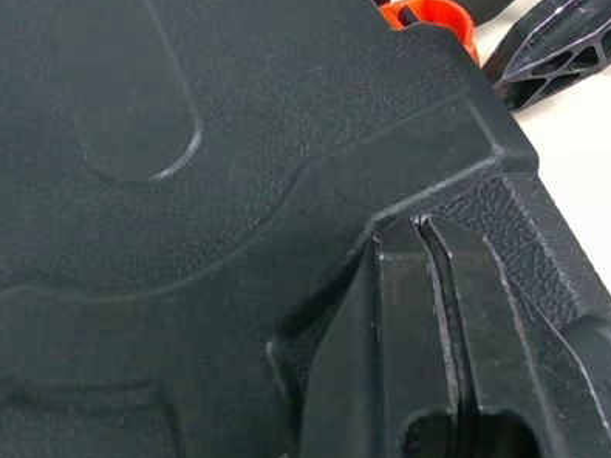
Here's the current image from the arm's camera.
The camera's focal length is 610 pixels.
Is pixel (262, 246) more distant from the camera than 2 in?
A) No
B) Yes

B

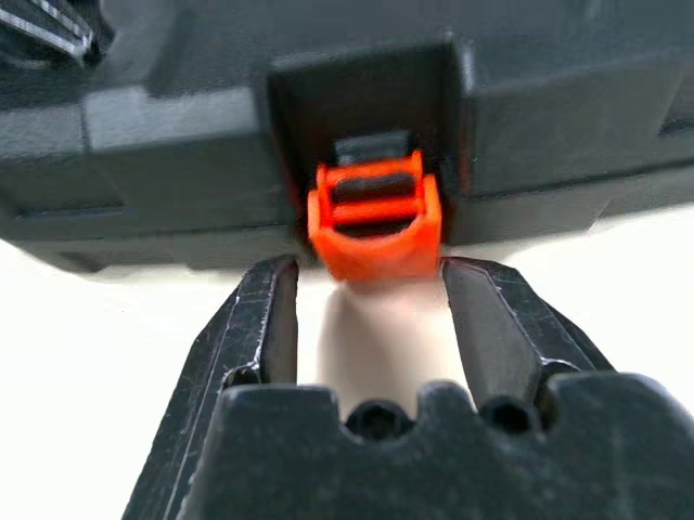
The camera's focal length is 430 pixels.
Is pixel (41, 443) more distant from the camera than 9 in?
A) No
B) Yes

A

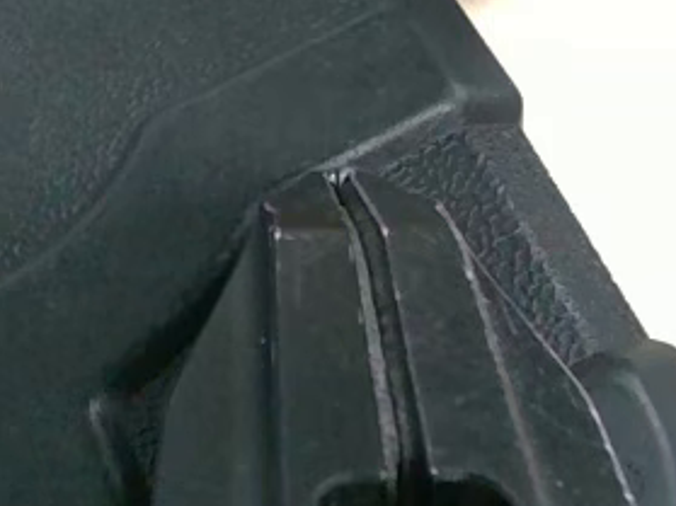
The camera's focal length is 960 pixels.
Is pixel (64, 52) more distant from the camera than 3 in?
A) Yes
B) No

A

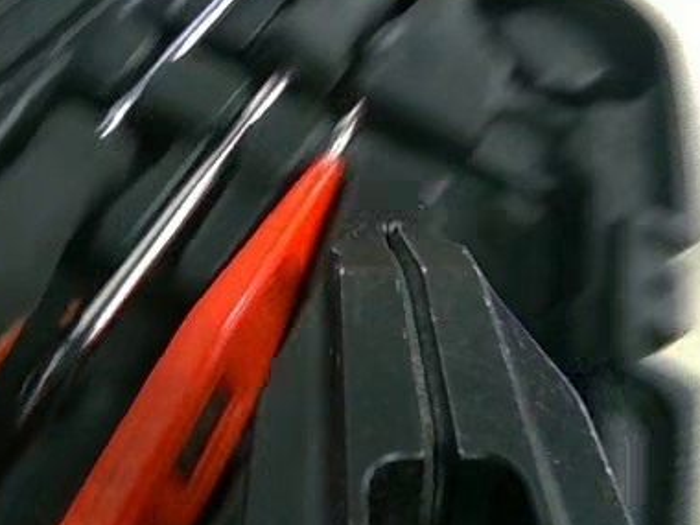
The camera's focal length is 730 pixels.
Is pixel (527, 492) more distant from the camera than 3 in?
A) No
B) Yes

A

